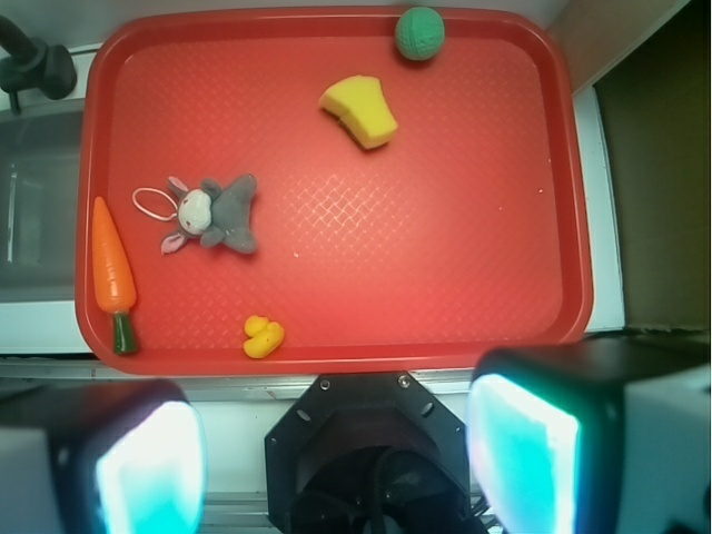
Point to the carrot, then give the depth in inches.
(110, 268), 11 in
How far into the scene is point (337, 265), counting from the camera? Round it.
Somewhere near 11 in.
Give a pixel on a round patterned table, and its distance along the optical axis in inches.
This photo doesn't show any round patterned table.
